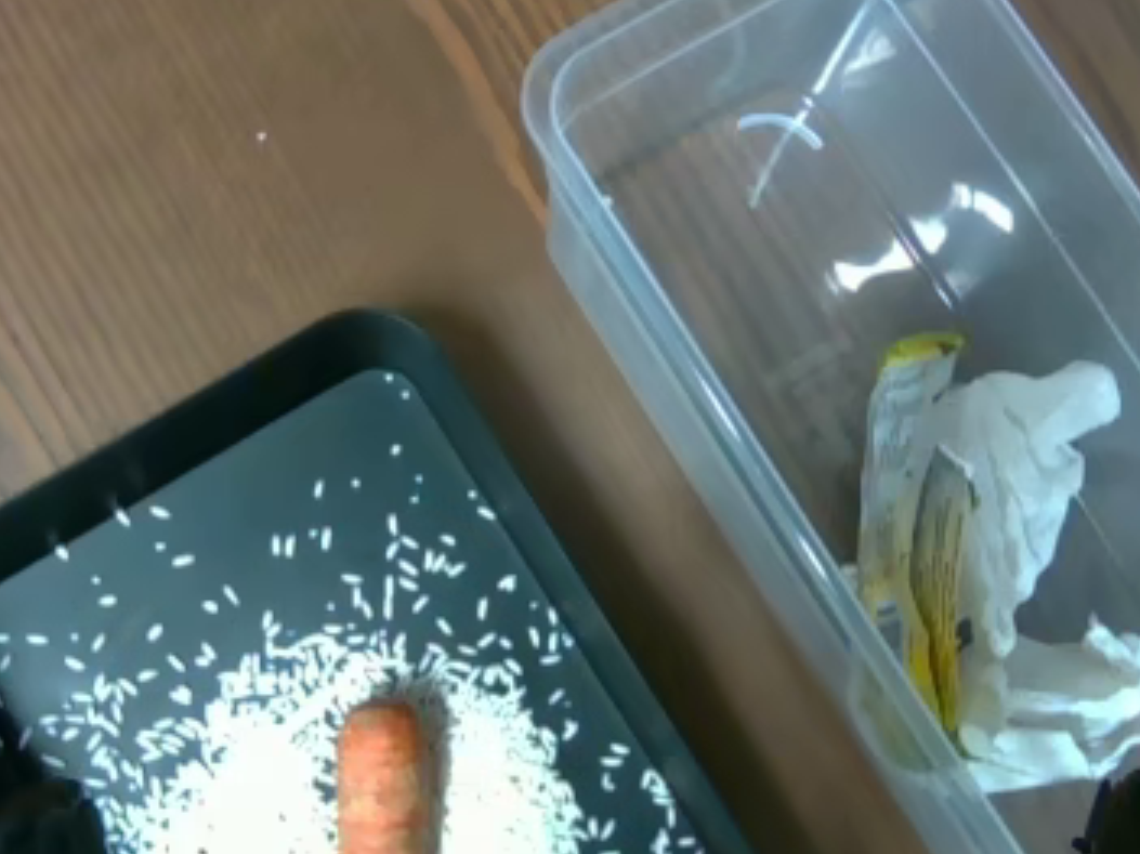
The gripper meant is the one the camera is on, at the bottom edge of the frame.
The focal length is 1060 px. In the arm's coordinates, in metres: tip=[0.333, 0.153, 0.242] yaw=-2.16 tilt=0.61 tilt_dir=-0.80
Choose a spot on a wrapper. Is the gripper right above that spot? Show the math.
Wrapper: at (937, 576)
Spot straight below the gripper: (472, 671)
Error right in the picture: about 0.124 m
Error up in the picture: about 0.031 m
Picture right, in the arm's axes = (cos(yaw), sin(yaw)) = (cos(-2.16), sin(-2.16)) = (-0.556, -0.831)
Picture up, in the arm's axes = (-sin(yaw), cos(yaw)) = (0.831, -0.556)
Move = error right * picture right + error up * picture up = 0.124 * (-0.556, -0.831) + 0.031 * (0.831, -0.556) = (-0.043, -0.120) m
Goal = tip + move = (0.333, 0.153) + (-0.043, -0.120) = (0.290, 0.033) m
Length of the move = sqrt((-0.043)^2 + (-0.120)^2) = 0.127 m
Lined up (within 0.02 m)? 0.127 >= 0.02, so no
